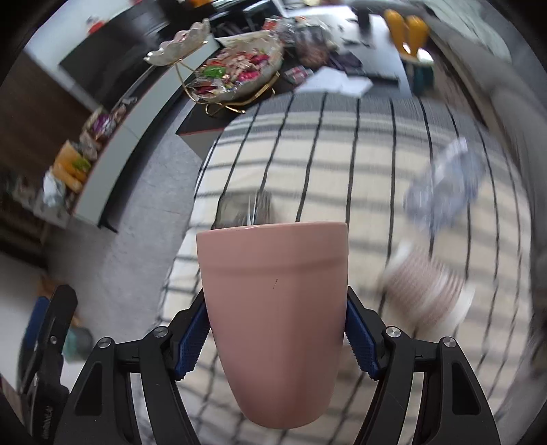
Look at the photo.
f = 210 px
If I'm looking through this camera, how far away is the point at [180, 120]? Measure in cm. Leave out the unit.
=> 132.0
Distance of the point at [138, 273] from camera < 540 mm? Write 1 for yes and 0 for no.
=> 0
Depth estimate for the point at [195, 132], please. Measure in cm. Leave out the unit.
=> 54.0
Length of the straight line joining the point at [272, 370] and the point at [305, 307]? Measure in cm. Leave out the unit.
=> 3.3
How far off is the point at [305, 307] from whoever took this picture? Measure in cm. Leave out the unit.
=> 7.4
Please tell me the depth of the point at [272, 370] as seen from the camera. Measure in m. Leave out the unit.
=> 0.076
